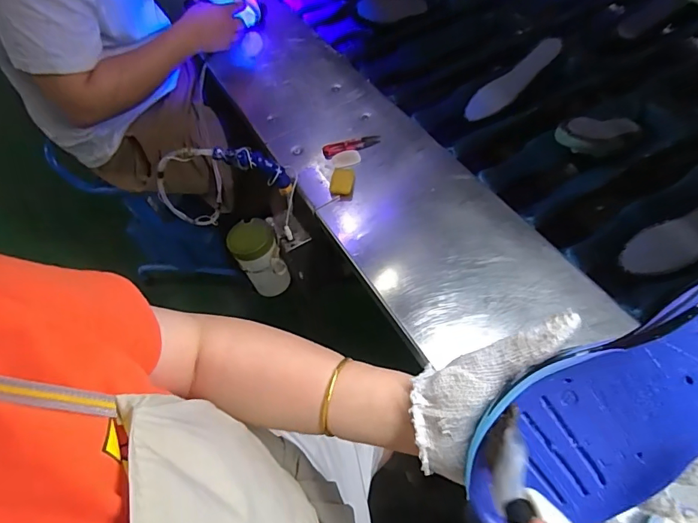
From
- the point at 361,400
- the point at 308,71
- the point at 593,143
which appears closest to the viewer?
the point at 361,400

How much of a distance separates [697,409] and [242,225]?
0.641 metres

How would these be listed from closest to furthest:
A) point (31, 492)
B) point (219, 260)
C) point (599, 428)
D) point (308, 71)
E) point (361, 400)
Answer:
1. point (31, 492)
2. point (599, 428)
3. point (361, 400)
4. point (308, 71)
5. point (219, 260)

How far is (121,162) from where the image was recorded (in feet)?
3.383

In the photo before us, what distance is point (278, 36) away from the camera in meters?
1.015

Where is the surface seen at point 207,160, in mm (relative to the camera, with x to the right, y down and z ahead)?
(-317, -225, 989)

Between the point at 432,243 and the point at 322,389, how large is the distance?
36.0 centimetres

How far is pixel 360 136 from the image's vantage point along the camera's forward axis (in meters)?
0.775

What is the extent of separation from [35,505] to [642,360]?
29.5 centimetres

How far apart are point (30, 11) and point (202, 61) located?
0.320m

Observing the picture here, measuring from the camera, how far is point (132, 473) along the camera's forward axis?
182 millimetres

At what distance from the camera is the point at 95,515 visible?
17.3 centimetres

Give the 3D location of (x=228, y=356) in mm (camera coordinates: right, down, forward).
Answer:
(-93, 74, 344)

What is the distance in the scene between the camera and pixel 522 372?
0.276m

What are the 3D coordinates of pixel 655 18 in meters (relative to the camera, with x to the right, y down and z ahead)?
(0.586, -0.466, 0.848)

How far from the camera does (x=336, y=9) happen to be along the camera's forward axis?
1.094 meters

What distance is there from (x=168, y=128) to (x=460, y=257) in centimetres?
72.3

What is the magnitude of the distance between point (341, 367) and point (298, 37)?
87.5 cm

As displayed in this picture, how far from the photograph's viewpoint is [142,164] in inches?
41.01

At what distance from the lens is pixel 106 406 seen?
0.202 m

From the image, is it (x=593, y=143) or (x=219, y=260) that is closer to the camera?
(x=593, y=143)

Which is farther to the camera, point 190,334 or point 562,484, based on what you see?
point 190,334

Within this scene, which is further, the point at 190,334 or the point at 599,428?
the point at 190,334
